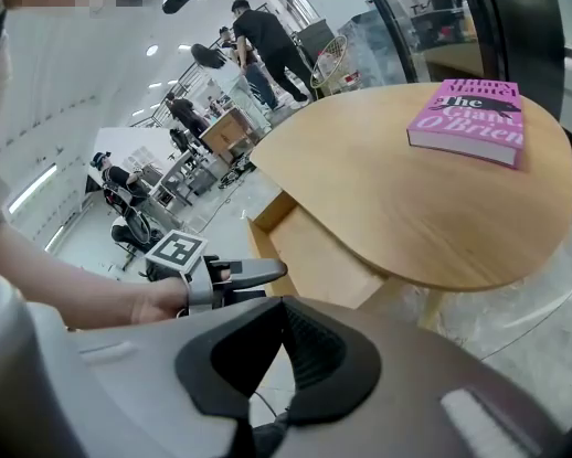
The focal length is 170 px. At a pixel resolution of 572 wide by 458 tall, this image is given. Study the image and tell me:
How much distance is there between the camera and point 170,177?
2542 mm

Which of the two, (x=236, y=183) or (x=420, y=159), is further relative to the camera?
(x=236, y=183)

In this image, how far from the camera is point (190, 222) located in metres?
2.35

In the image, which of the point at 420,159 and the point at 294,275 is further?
the point at 294,275

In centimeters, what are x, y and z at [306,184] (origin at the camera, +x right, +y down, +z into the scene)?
(3.9, -8.4, 30.9)

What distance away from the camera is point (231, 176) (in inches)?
87.28

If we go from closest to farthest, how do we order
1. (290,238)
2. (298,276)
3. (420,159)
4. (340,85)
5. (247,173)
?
(420,159) < (298,276) < (290,238) < (340,85) < (247,173)

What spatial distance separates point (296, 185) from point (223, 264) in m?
0.21

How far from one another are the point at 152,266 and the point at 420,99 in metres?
0.59

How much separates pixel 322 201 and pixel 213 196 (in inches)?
97.39

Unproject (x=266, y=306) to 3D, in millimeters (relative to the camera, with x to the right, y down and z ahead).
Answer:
(-11, 46, 96)

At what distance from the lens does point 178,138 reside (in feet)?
9.88

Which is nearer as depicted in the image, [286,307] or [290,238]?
[286,307]

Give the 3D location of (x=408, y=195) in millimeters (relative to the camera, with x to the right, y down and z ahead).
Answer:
(148, -38, 175)

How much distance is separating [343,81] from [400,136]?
5.776 ft

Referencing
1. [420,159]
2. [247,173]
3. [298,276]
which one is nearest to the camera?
[420,159]

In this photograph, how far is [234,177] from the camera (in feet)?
7.25

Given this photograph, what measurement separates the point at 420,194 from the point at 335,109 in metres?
0.49

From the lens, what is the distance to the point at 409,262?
0.14 meters

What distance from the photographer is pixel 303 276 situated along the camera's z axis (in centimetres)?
33.2

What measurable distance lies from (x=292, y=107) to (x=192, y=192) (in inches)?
98.70

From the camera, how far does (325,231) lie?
1.178 ft

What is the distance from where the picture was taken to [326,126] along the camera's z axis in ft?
1.43
